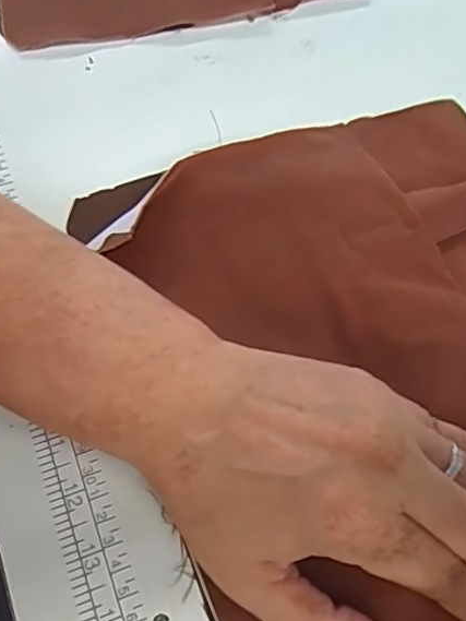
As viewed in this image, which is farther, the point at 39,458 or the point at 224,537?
the point at 39,458

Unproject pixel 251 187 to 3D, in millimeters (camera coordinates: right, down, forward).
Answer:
(9, -60, 311)

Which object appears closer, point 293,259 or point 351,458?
point 351,458

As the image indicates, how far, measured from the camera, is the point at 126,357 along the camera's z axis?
20.7cm

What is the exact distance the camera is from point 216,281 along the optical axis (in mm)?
292

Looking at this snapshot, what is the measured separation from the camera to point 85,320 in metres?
0.211

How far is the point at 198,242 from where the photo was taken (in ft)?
0.984

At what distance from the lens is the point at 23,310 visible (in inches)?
8.15

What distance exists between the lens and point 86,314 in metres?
0.212

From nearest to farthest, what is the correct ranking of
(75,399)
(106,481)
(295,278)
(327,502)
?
(327,502) → (75,399) → (106,481) → (295,278)

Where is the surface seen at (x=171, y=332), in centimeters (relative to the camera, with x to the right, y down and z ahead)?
(-2.2, 0.9, 21.9)

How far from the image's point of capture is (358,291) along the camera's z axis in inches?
11.04

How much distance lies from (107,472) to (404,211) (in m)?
0.187

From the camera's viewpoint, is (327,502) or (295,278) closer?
(327,502)

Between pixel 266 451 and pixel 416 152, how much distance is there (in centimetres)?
20.5

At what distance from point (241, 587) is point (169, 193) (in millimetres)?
188

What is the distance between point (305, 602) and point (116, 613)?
71 mm

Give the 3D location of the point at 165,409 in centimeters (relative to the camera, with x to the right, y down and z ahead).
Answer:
(-2.3, 3.5, 20.6)

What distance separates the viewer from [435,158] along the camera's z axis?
1.094 feet

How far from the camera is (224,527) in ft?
0.655

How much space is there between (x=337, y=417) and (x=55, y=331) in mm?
100

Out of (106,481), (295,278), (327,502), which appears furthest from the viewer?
(295,278)

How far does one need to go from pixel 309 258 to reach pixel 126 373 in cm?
12.1
